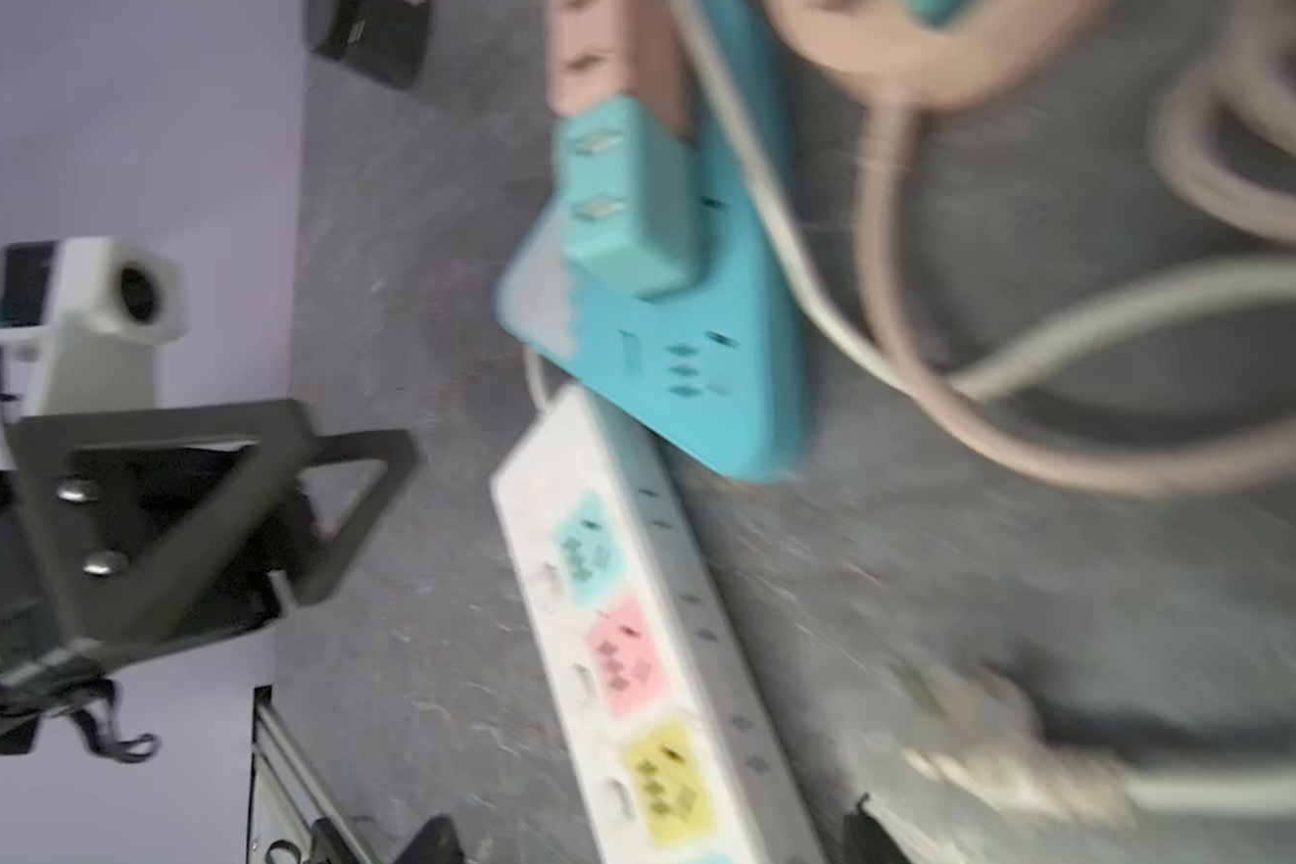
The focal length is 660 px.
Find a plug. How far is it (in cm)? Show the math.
Pixel: (609, 18)
Edge pixels: (549, 48), (678, 43)
Apparent size = √((678 - 549)² + (48 - 43)²) = 129 px
Physical size ≈ 3.9 cm
Distance = focal length · physical size / apparent size = 660 · 3.9 / 129 = 20.0 cm
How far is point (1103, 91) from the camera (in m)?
0.161
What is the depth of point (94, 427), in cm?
19.0
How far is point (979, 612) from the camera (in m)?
0.179
